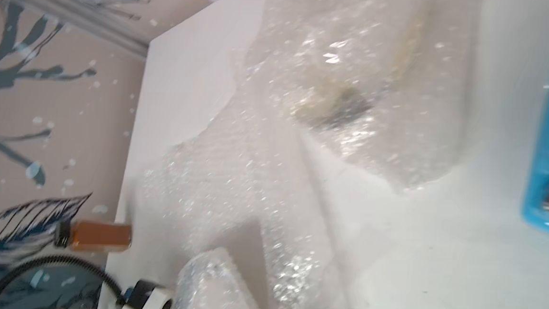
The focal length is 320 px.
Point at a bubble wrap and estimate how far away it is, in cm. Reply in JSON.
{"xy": [358, 59], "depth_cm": 23.0}
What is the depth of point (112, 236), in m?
0.554
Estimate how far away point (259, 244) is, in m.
0.333
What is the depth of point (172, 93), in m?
0.555
